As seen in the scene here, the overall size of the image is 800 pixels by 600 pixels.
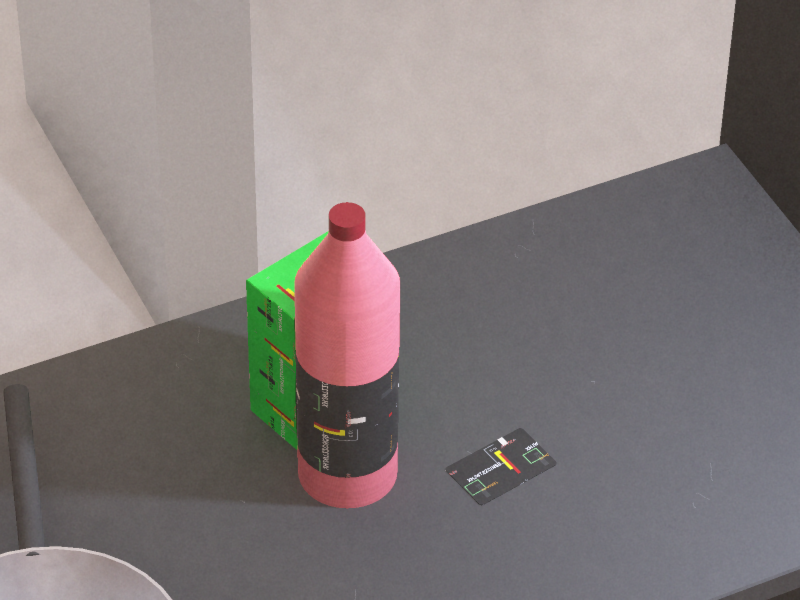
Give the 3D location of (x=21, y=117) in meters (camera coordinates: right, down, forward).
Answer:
(-0.554, -0.267, 4.431)

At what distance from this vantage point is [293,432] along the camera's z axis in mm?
2686

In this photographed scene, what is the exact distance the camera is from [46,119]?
14.316ft

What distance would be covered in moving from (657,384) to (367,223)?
1.555m

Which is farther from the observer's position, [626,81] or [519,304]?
[626,81]

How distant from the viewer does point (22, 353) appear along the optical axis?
409.0cm

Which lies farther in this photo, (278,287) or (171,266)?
(171,266)

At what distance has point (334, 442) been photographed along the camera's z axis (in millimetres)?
2592

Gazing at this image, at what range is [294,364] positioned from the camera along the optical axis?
2.621 m

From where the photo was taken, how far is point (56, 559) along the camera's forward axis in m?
2.557

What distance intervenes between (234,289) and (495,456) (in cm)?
141.3

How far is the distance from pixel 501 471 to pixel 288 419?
0.637ft

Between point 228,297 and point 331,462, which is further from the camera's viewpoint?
point 228,297

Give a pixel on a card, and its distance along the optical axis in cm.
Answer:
(500, 466), 268.6 cm

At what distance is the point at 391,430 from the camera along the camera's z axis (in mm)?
2612

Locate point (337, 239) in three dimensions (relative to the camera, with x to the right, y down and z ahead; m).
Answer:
(-0.051, -0.049, 2.464)

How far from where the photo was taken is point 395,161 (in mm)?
4371

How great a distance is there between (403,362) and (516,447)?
5.73 inches
